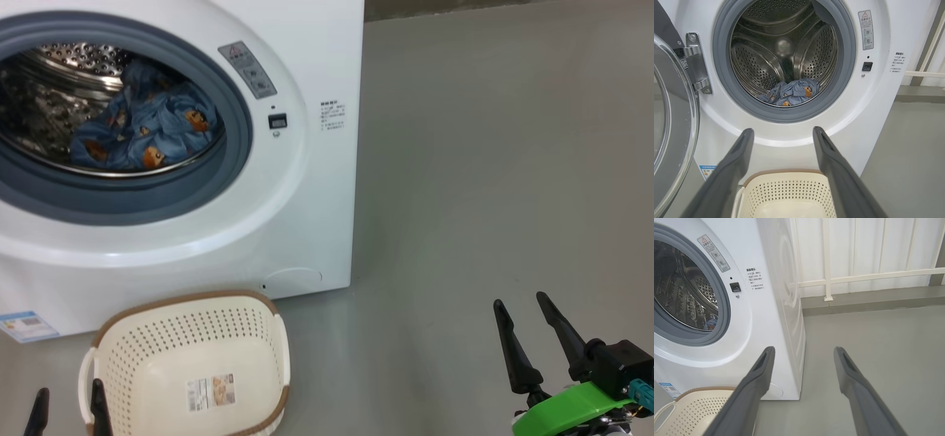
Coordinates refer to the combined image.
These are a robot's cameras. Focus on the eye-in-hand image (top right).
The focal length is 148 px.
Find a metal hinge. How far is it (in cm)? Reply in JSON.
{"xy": [694, 64], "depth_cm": 30.4}
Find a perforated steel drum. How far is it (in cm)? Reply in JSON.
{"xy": [758, 60], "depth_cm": 63.8}
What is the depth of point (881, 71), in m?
0.34
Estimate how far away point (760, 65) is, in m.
0.65
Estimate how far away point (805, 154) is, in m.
0.46
